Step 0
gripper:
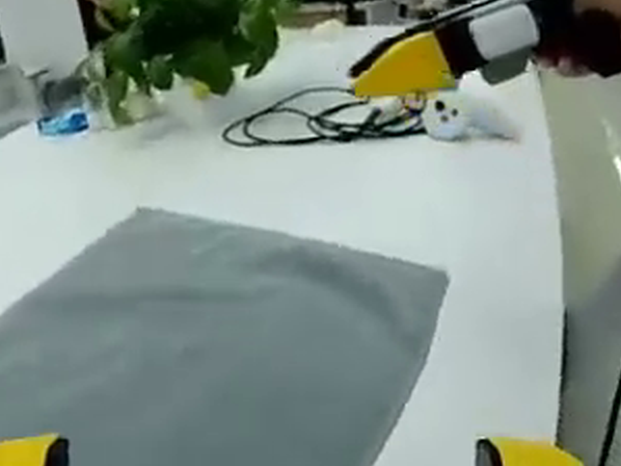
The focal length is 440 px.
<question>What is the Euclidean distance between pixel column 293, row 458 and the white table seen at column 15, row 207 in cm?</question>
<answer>55.8 cm</answer>
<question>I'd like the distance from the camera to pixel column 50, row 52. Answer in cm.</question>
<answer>269.0 cm</answer>
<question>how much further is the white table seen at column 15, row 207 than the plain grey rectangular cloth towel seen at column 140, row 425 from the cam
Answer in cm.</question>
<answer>30.2 cm</answer>
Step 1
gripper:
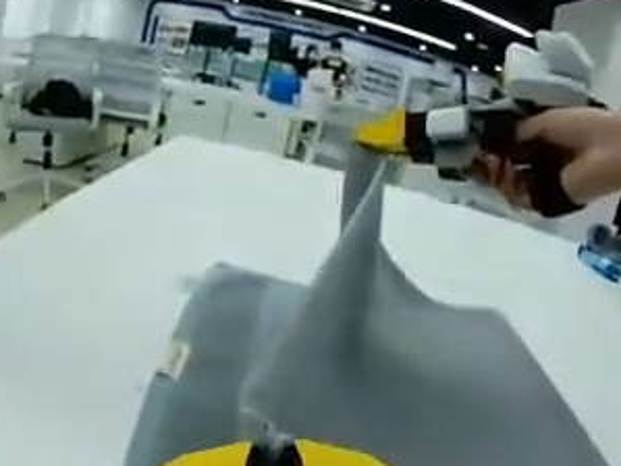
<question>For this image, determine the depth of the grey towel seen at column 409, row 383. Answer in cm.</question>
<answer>34.2 cm</answer>
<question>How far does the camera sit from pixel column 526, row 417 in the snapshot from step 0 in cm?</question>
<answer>22.5 cm</answer>
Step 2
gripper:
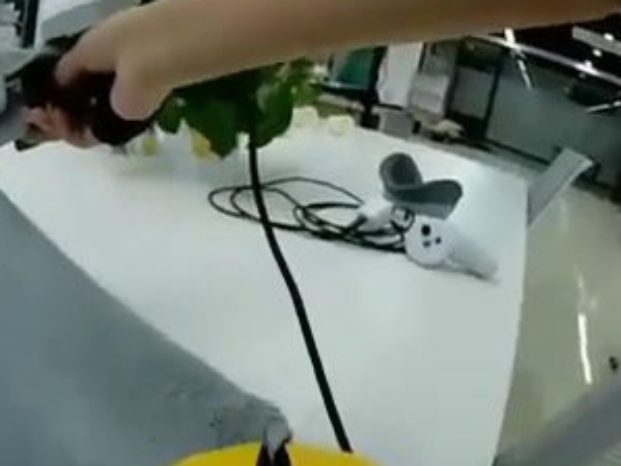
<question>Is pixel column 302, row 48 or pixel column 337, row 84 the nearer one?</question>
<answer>Pixel column 302, row 48</answer>
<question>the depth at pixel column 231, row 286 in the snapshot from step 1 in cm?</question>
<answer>42.4 cm</answer>
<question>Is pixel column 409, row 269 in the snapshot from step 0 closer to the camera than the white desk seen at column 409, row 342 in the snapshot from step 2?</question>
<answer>Yep</answer>
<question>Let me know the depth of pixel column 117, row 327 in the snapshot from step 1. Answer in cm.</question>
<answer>31.1 cm</answer>
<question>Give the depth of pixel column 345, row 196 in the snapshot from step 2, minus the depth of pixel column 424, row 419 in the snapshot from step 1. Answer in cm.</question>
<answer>50.3 cm</answer>
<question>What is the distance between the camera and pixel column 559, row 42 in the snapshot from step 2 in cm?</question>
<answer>513.6 cm</answer>
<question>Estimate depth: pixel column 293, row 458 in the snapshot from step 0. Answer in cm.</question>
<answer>22.1 cm</answer>
